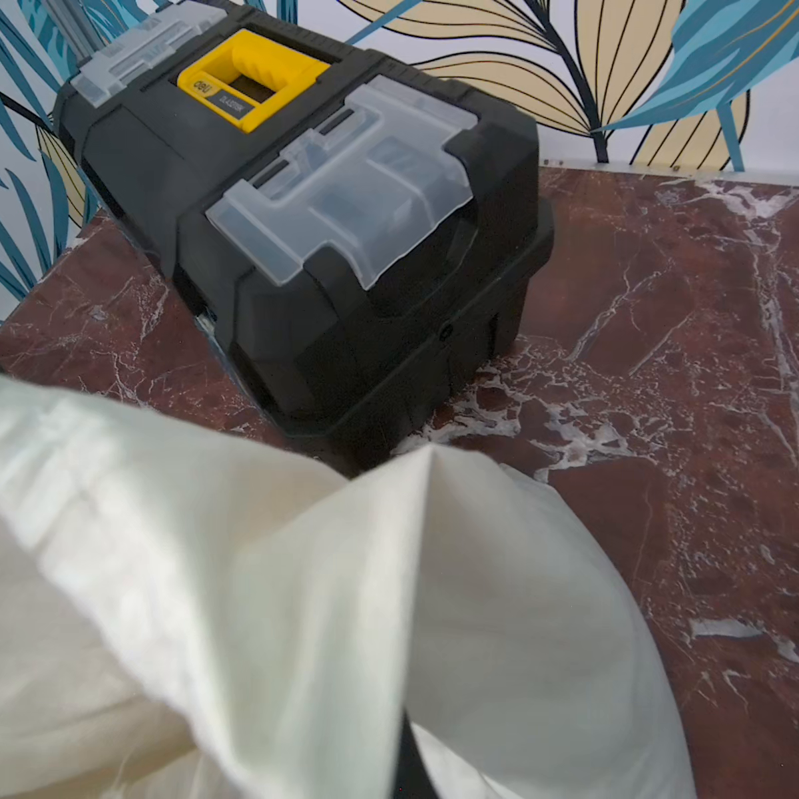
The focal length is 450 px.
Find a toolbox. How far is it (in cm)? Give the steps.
Position in the image: (319, 181)
Opposite edges: (182, 300), (466, 84)
Apparent span = sqrt((466 - 182)**2 + (300 - 84)**2) = 357 px
Actual span ~ 19.2 cm
Depth = focal length * actual span / apparent span = 450 * 19.2 / 357 = 24.2 cm
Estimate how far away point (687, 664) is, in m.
0.248
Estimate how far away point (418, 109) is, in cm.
23.8
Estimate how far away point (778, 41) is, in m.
0.336
